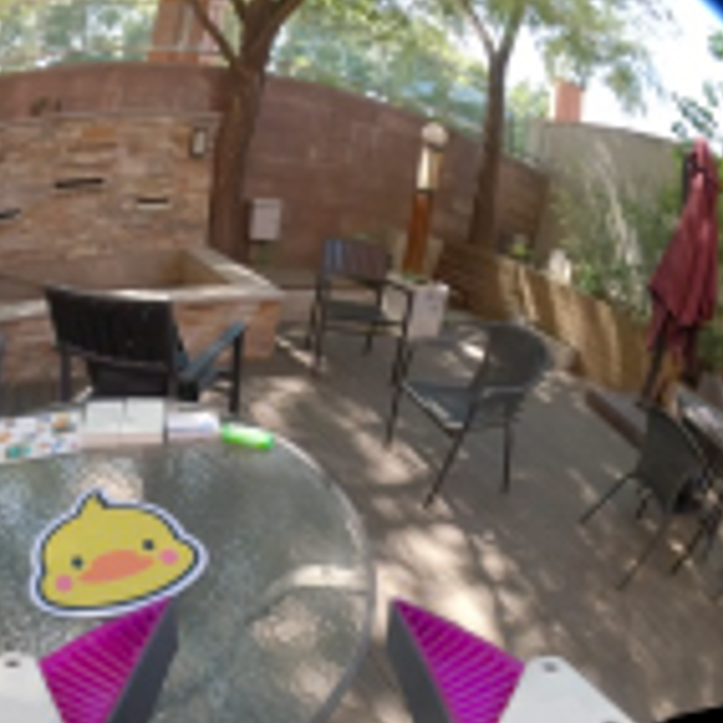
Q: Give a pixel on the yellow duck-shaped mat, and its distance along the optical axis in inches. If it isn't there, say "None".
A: (104,547), 19.1 inches
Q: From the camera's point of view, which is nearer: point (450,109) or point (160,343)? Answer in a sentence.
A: Point (160,343) is nearer the lens.
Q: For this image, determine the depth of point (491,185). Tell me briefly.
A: 221.5 inches or so.
